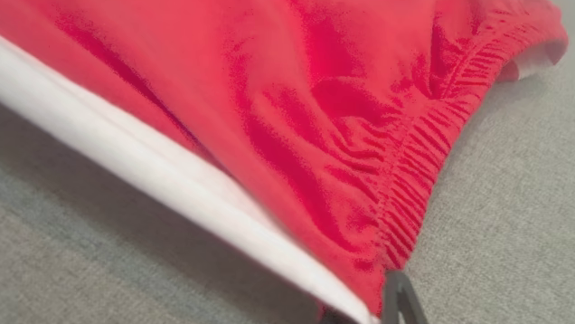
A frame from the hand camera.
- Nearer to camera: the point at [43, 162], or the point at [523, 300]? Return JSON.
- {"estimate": "point at [523, 300]"}
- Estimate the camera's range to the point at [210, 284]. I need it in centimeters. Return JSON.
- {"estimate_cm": 12.7}
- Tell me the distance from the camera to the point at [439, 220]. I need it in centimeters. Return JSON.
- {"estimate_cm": 14.5}
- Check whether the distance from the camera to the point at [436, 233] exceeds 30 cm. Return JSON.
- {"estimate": false}
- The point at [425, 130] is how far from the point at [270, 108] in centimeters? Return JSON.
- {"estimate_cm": 5.2}
